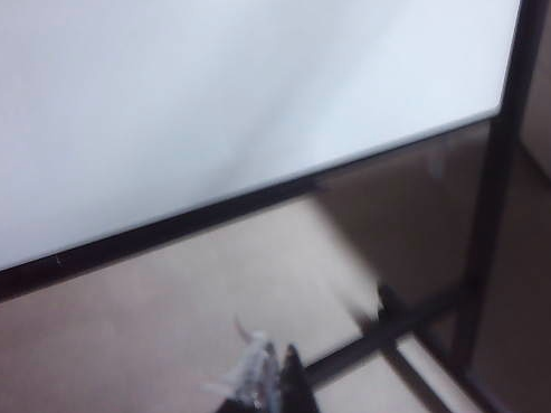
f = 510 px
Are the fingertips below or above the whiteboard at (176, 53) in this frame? The fingertips appear below the whiteboard at (176, 53) in the frame.
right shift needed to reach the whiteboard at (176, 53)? No
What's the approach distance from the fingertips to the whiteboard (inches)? The whiteboard: 14.9 in.
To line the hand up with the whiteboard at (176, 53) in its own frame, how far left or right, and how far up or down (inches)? Move the gripper 5.0 in left and 2.2 in down.
